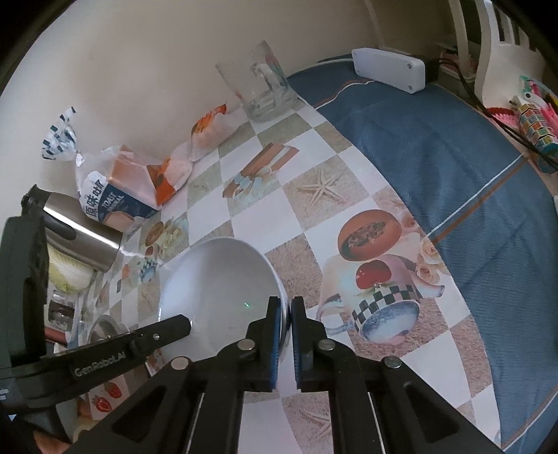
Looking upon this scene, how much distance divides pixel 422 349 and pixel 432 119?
0.748ft

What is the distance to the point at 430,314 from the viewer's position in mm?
115

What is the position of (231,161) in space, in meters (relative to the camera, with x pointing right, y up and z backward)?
(-0.071, 0.118, -0.275)

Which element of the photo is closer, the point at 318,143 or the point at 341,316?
the point at 341,316

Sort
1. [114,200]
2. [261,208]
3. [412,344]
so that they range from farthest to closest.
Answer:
[114,200], [261,208], [412,344]

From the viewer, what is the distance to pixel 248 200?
0.750ft

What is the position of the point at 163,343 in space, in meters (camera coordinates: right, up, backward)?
(-0.084, -0.068, -0.122)

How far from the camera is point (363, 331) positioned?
0.133 metres

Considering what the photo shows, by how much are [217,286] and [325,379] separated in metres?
0.116

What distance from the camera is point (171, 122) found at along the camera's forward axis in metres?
0.332

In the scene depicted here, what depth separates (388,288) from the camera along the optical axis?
5.36 inches

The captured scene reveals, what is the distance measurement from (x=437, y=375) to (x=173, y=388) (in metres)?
0.151

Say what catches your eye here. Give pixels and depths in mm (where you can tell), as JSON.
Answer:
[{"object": "white box", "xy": [390, 70]}, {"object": "blue cloth", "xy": [436, 157], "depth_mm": 150}]

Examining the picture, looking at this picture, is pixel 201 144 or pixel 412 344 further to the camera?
pixel 201 144

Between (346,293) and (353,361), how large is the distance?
0.085 meters

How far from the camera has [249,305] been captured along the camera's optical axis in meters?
0.146

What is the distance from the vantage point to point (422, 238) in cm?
13.6

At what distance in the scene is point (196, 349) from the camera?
148 mm
